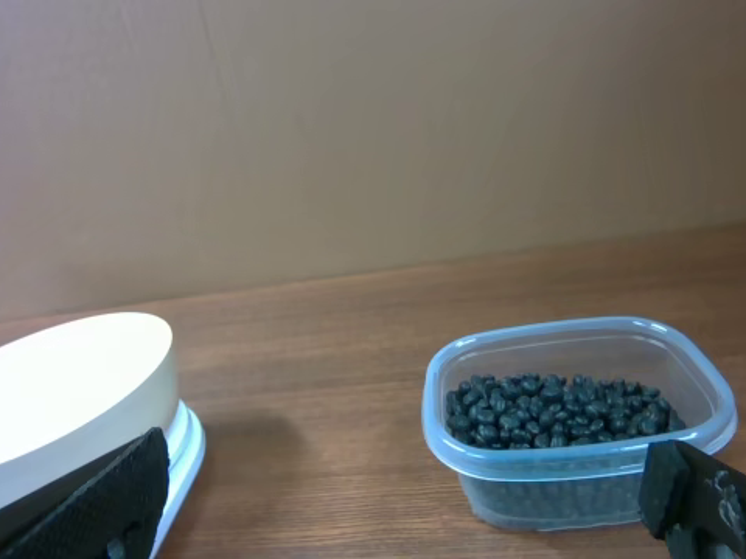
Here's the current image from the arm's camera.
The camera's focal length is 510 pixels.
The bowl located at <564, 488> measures 0.15 m across.
